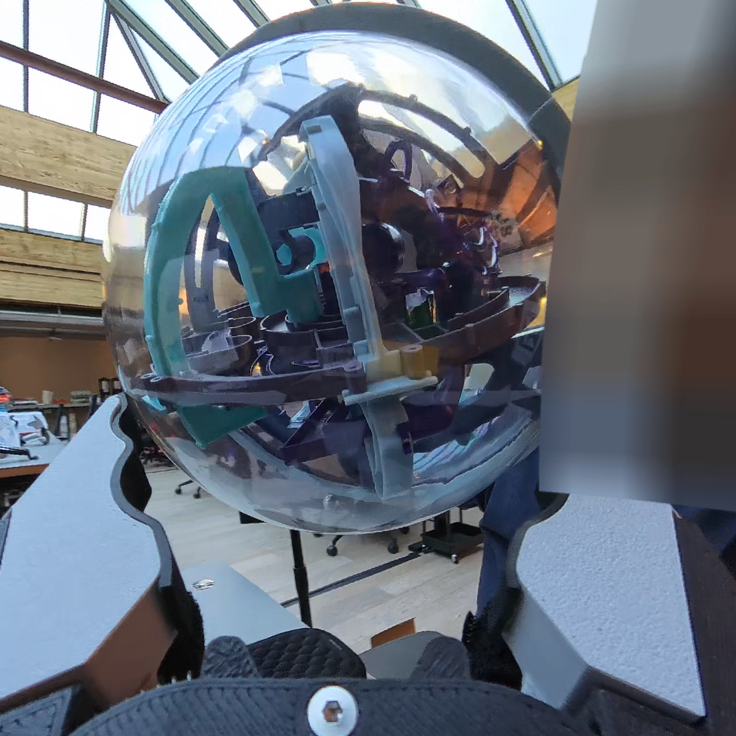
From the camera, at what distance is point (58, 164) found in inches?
147.30

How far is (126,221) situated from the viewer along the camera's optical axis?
0.112 meters

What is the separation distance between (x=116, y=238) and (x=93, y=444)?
0.055 m

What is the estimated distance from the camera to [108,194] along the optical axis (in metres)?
3.983

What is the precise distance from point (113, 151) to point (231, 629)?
4.772 metres

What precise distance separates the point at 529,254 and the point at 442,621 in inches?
81.33

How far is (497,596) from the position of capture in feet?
0.244

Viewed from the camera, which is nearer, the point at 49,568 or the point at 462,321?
the point at 49,568

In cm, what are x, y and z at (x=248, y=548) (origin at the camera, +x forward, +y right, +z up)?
(271.9, -81.9, -123.0)

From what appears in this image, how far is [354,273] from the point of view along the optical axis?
0.098m

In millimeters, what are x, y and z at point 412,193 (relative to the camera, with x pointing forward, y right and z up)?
(106, 10, 40)

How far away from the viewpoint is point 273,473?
0.109m

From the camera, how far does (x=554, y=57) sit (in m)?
4.737

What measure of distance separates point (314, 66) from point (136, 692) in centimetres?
13.4

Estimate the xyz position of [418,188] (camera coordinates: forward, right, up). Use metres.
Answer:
(0.106, 0.011, 0.041)

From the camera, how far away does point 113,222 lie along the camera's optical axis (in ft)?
0.384

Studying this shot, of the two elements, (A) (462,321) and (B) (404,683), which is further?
(A) (462,321)

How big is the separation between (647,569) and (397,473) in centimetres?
5.4

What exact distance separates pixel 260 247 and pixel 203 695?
0.282 feet

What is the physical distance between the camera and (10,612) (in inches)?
2.30
